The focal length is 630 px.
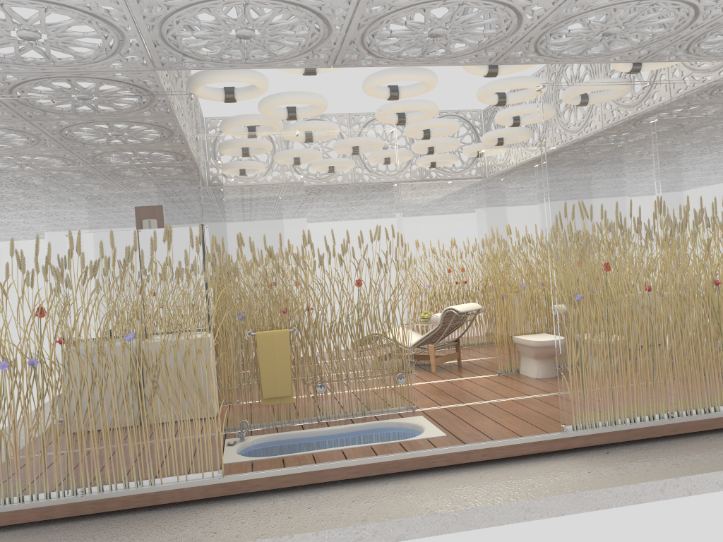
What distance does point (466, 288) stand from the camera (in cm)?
976

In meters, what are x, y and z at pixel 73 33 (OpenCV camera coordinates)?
(-1.65, -1.36, 3.58)

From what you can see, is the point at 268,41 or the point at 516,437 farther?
the point at 516,437

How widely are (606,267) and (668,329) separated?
699 millimetres

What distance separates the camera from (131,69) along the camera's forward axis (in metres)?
4.22

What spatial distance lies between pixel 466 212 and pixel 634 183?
5.03m

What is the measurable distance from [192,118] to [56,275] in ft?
4.42

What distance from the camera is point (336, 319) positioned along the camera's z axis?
5.60 m

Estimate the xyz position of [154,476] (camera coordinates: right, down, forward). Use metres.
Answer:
(-1.36, 1.35, 4.12)

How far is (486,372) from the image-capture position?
746cm

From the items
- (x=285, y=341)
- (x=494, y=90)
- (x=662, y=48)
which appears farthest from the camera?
(x=494, y=90)

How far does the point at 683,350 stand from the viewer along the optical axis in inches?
190

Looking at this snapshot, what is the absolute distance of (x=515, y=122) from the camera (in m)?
7.84

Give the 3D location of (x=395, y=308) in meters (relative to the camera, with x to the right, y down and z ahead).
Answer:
(0.31, 0.34, 5.70)

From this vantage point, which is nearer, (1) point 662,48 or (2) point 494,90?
(1) point 662,48

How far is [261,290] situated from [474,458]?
7.48 feet

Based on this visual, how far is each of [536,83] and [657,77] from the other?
1423 mm

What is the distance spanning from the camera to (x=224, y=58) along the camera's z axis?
4.15 meters

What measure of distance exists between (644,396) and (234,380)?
333cm

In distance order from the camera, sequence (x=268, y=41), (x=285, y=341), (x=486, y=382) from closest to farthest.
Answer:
(x=268, y=41)
(x=285, y=341)
(x=486, y=382)

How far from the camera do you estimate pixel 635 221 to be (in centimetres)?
476

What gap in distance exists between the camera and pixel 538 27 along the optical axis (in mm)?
4005

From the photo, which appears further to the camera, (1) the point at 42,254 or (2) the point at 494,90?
(2) the point at 494,90
